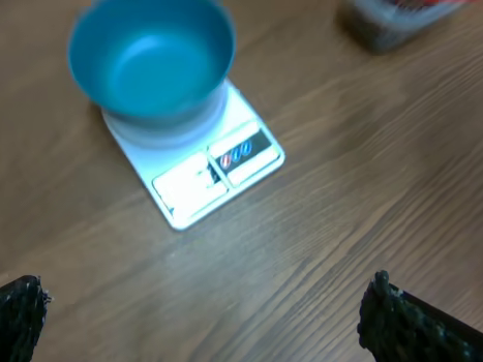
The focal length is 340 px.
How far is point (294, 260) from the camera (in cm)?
36.0
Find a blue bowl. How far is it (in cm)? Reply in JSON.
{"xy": [152, 40], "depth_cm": 40.6}
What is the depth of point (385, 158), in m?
0.400
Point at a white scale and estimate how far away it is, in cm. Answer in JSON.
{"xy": [199, 160], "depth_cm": 37.8}
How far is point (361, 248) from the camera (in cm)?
36.4
